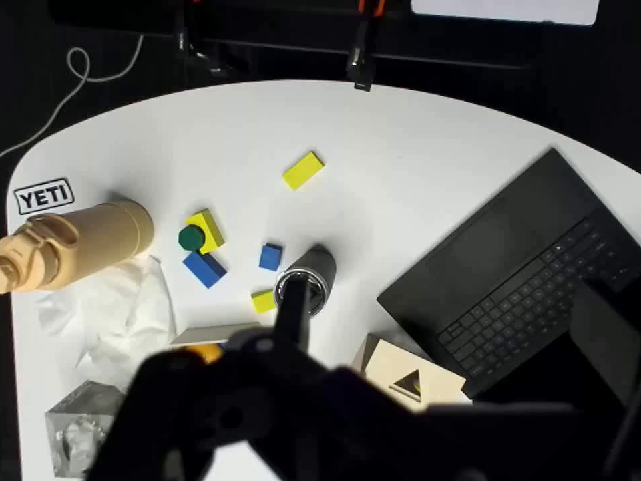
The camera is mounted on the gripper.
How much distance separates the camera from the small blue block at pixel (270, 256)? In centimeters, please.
around 77.6 cm
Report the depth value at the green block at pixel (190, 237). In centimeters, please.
around 77.3 cm
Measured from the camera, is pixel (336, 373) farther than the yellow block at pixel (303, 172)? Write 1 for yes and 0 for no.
0
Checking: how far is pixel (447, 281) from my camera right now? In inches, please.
around 29.4 in
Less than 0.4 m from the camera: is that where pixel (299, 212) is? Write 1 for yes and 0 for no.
0
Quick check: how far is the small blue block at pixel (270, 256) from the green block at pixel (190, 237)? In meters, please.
around 0.126 m
